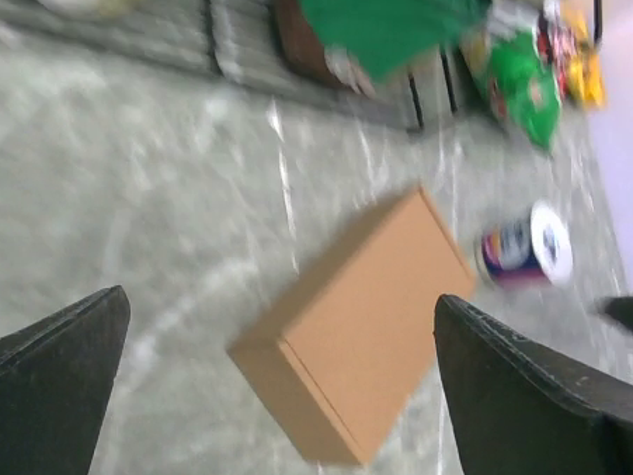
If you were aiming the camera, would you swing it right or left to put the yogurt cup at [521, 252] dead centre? Right
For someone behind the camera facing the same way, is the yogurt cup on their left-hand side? No
